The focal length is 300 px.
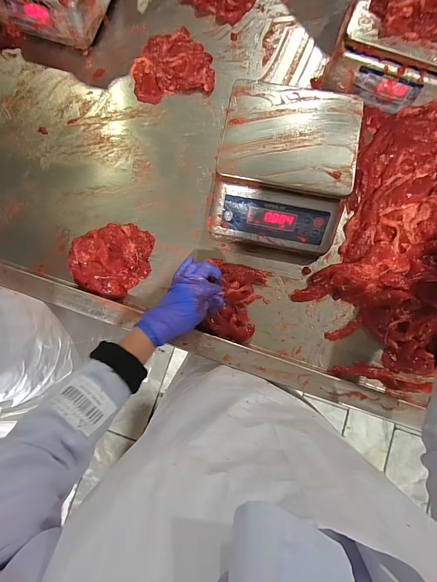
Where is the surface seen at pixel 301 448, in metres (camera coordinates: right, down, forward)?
(0.067, 0.126, 0.240)

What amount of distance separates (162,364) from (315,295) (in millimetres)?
944

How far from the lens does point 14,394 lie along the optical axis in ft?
1.600

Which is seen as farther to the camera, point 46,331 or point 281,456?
point 46,331

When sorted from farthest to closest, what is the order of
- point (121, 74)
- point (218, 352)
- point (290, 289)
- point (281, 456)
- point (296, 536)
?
point (121, 74), point (290, 289), point (218, 352), point (281, 456), point (296, 536)

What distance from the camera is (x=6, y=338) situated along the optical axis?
44.8 centimetres

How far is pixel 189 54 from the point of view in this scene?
24.75 inches

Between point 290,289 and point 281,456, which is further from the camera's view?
point 290,289

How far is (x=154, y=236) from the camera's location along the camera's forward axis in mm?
584

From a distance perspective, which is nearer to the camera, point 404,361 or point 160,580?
point 160,580

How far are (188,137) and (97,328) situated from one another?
463 mm

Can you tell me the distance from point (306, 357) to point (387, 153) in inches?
16.71

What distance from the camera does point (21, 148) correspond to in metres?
0.622

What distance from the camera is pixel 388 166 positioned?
576 millimetres

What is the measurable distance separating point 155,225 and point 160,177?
10.8cm

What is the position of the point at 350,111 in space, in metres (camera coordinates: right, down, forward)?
(0.222, -0.302, 0.505)

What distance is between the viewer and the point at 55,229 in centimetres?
60.0

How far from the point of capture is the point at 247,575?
0.372ft

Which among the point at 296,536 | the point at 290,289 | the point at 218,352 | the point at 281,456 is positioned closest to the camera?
the point at 296,536

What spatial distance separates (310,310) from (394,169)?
1.033ft

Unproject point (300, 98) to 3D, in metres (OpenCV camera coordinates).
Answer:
(0.139, -0.326, 0.507)

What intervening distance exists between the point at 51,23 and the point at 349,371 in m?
0.920

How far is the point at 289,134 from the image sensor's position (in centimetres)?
49.3
